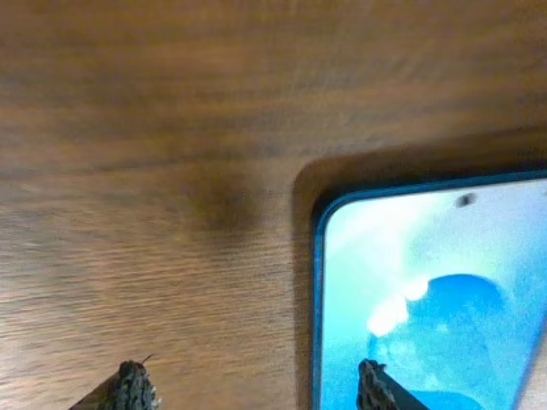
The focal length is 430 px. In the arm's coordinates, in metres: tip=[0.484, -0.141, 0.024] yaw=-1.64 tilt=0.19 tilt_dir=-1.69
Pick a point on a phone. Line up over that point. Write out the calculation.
Phone: pixel (447, 256)
Spot straight below the gripper: (241, 317)
Offset right in the image ≈ 0.052 m
Offset up in the image ≈ 0.020 m
Image right, in the arm's axes = (cos(yaw), sin(yaw)) = (cos(-1.64), sin(-1.64)) = (-0.069, -0.998)
Image up, in the arm's axes = (-sin(yaw), cos(yaw)) = (0.998, -0.069)
Move = offset right × image right + offset up × image up = 0.052 × (-0.069, -0.998) + 0.020 × (0.998, -0.069) = (0.016, -0.053) m
Goal = tip + move = (0.484, -0.141) + (0.016, -0.053) = (0.500, -0.194) m
Length of the move = √(0.016² + (-0.053)²) = 0.055 m
Already lined up (within 0.02 m)? 0.055 ≥ 0.02, so no
